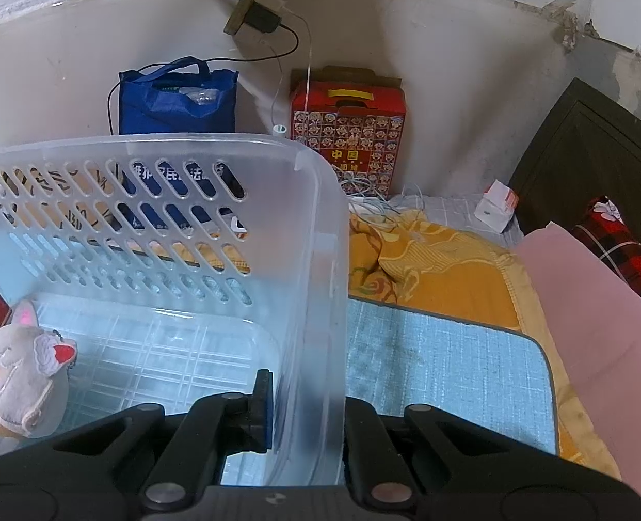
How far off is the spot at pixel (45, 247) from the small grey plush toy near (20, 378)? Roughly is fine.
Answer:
I get 4 inches.
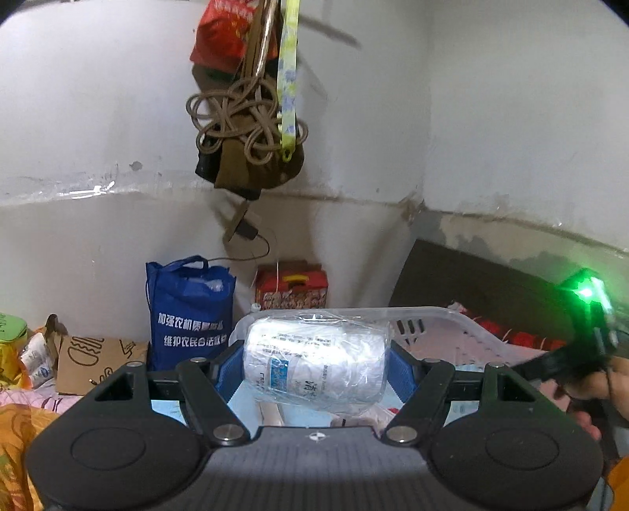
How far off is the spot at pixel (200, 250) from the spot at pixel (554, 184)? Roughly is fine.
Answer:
I get 50 inches.
